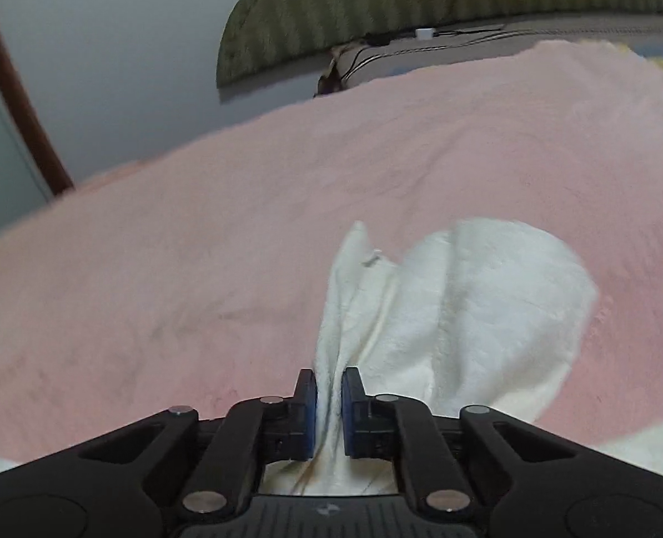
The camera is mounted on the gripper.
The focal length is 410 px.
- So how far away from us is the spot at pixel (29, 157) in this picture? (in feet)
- about 4.1 ft
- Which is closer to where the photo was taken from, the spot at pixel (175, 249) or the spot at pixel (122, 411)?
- the spot at pixel (122, 411)
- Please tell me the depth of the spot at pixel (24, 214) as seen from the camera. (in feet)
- about 4.0 ft
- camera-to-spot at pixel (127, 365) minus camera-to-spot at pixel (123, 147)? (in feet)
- about -3.7 ft
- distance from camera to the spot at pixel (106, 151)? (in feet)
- about 4.5 ft
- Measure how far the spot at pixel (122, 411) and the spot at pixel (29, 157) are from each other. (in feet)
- about 5.2 ft
